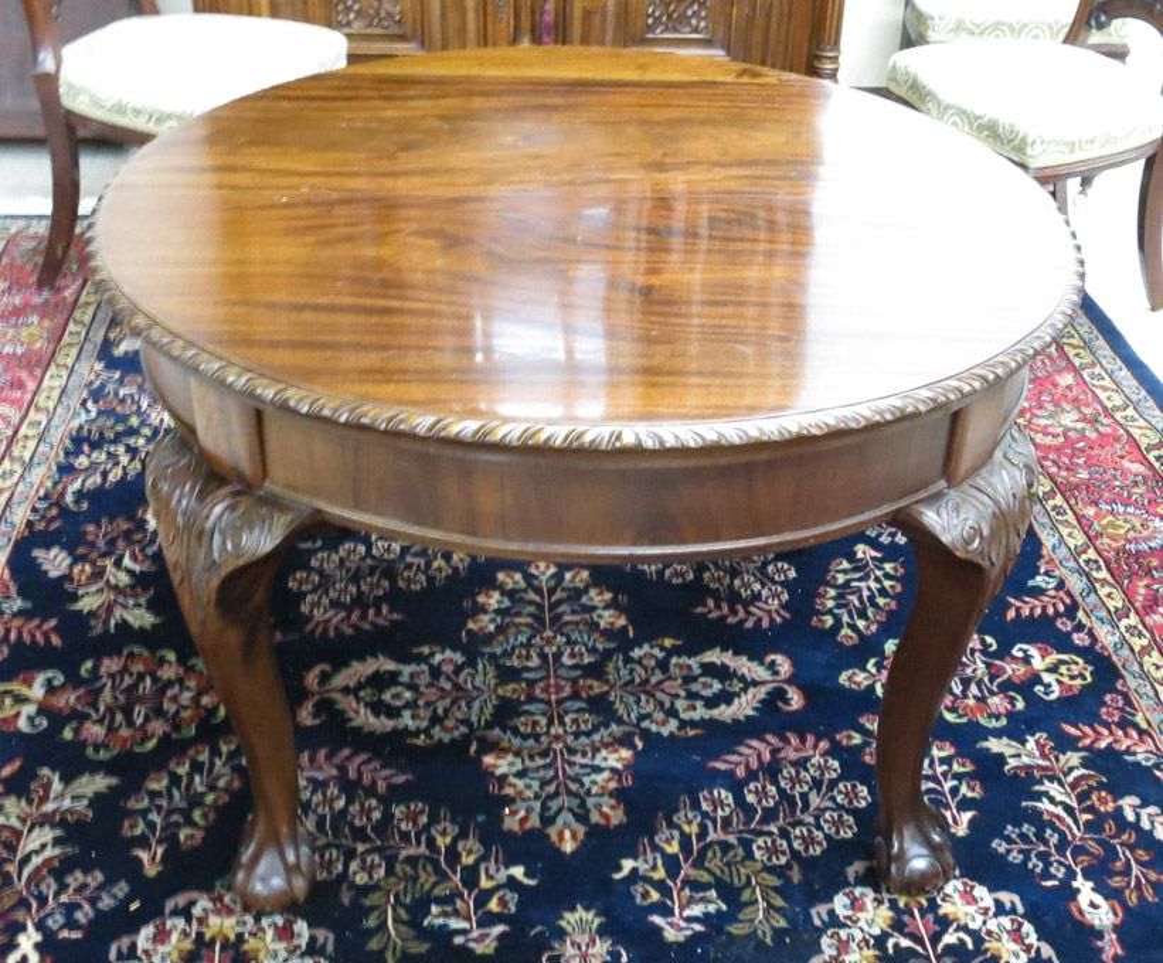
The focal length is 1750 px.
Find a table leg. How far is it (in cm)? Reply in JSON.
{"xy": [240, 647], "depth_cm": 189.5}
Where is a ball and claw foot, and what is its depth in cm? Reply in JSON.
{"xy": [272, 868], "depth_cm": 206.9}
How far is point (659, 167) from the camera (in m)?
2.190
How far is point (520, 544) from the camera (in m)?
1.736
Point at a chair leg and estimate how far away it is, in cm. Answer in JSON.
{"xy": [58, 179], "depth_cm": 334.1}
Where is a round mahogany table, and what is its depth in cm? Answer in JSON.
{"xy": [580, 353], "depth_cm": 175.0}
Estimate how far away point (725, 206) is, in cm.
206.7
